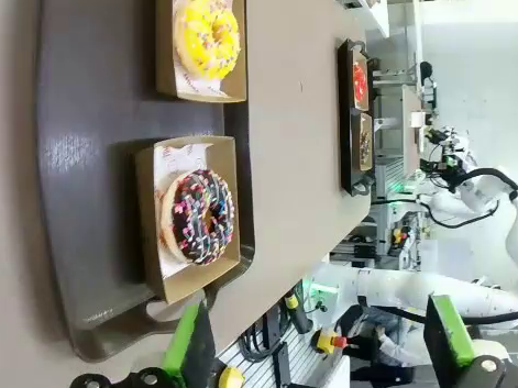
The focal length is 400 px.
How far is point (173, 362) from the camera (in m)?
0.10
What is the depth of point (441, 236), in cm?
298.8
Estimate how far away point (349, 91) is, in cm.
91.5
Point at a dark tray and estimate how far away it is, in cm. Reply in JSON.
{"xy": [101, 110], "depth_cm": 29.2}
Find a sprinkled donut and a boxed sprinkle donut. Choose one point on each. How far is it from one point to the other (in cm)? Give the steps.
Sprinkled donut: pixel (197, 203), depth ≈ 36.0 cm
Boxed sprinkle donut: pixel (187, 178), depth ≈ 35.6 cm
Gap in the image plane ≈ 2.5 cm
Depth gap = 36.0 - 35.6 = 0.4 cm
Straight-line distance = sqrt(gap in the image plane^2 + depth gap^2) = sqrt(2.5^2 + 0.4^2) = 2.5 cm
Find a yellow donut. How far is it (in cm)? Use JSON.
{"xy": [207, 35], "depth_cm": 36.1}
